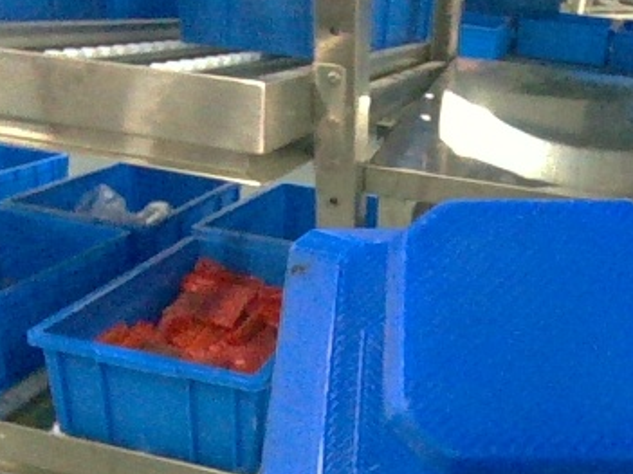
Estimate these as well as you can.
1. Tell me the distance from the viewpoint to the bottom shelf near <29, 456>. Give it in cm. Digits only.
110.4
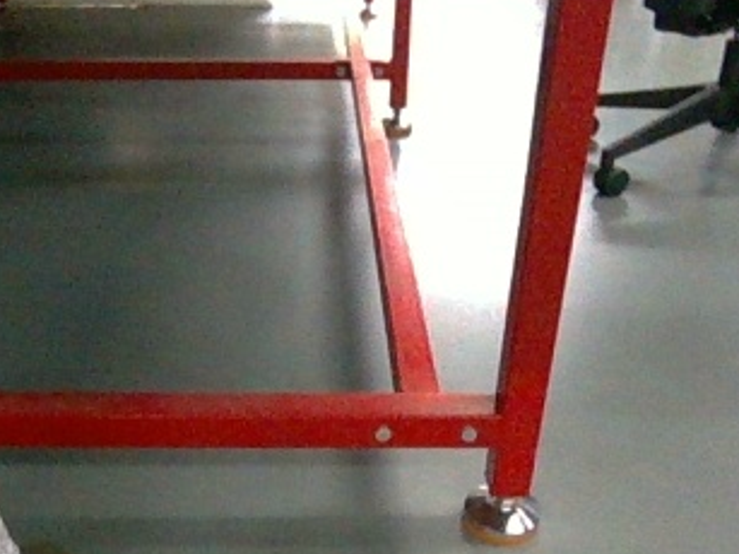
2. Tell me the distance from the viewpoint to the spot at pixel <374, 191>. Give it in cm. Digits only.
140.4
